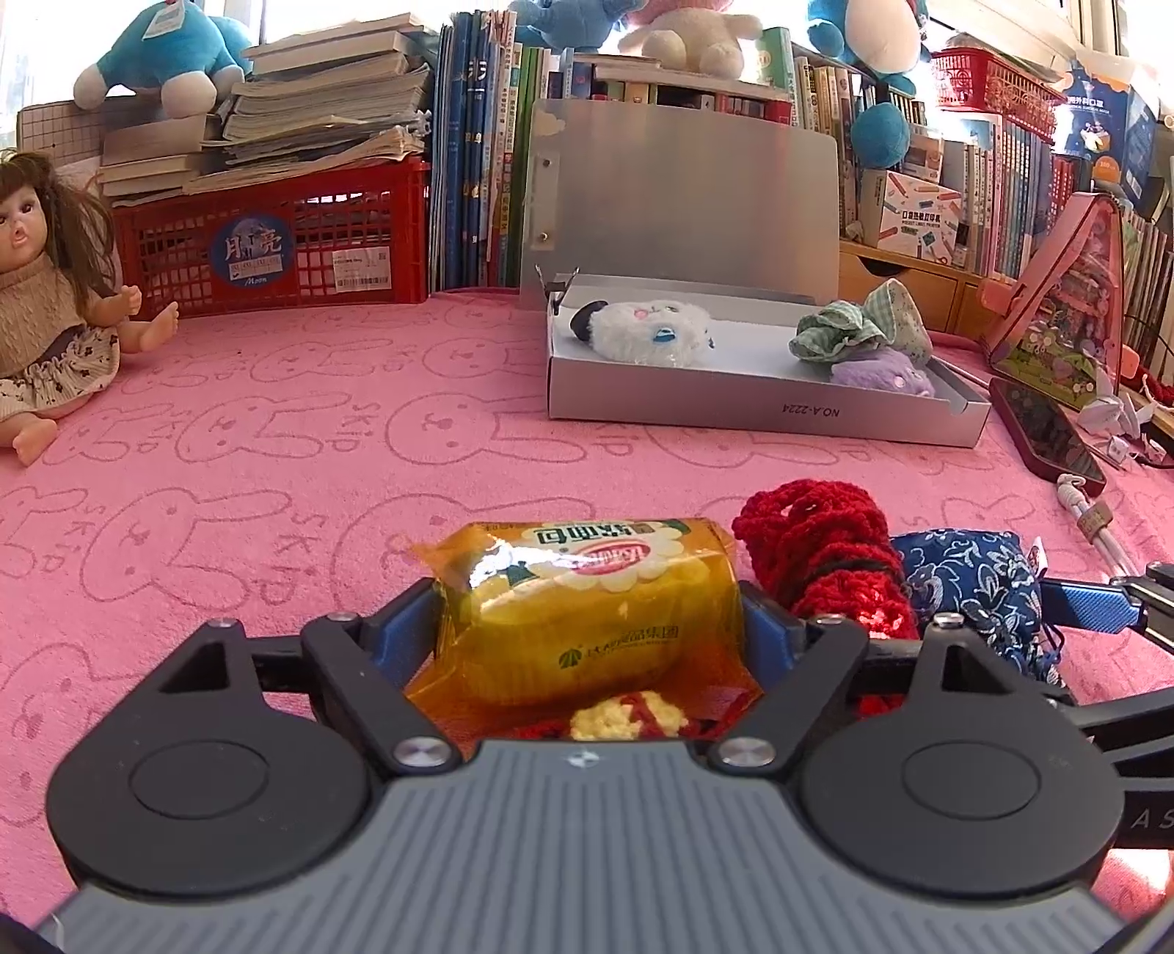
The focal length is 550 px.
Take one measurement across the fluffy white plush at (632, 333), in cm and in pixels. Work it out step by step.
True span ≈ 9.8 cm
Edge pixels: (575, 333), (709, 333)
Span in pixels = 709 - 575 = 134 px
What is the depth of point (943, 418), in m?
0.301
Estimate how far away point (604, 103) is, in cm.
45.8
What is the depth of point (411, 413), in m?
0.298
